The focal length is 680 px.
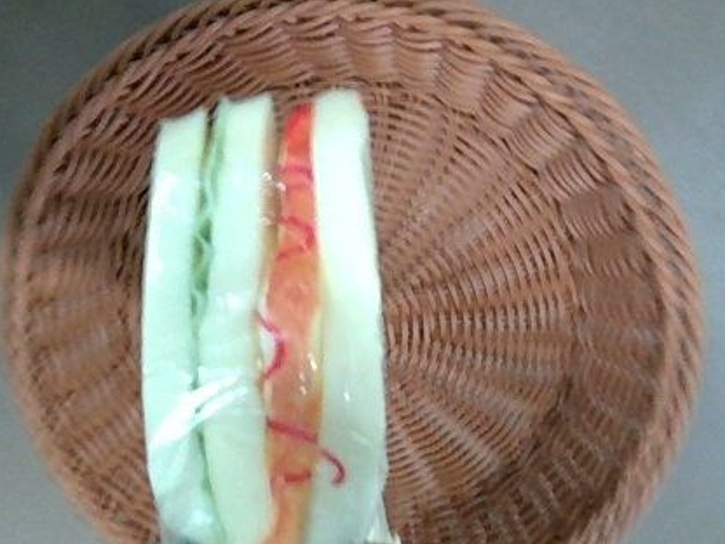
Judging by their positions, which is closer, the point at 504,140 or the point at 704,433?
the point at 504,140

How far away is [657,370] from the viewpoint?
26.9 centimetres

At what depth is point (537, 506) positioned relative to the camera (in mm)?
315

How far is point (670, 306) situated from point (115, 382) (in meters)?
0.254

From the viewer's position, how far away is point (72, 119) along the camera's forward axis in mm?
267

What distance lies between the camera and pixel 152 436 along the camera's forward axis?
0.388 ft

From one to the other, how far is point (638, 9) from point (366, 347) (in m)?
0.237

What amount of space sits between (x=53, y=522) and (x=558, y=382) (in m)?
0.291

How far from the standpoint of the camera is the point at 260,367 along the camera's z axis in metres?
0.117

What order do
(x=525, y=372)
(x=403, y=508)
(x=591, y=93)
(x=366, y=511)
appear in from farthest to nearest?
(x=403, y=508) → (x=525, y=372) → (x=591, y=93) → (x=366, y=511)

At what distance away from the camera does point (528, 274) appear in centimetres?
30.4

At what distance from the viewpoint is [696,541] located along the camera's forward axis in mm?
354

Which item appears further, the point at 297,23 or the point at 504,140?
the point at 504,140

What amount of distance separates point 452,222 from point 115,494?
8.06 inches

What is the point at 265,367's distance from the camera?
117 mm

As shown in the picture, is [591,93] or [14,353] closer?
[591,93]

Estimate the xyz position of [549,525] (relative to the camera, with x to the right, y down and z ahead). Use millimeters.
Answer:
(84, 114, 307)

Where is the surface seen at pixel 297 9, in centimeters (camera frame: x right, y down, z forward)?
(-2.4, -9.6, 24.4)

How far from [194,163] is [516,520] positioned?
0.841 feet

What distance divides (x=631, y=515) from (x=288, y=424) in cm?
22.3

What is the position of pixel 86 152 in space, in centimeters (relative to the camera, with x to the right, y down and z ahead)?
(-11.4, -4.9, 27.7)

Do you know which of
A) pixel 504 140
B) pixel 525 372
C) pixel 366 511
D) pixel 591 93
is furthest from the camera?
pixel 525 372

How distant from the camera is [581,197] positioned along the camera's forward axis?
278mm
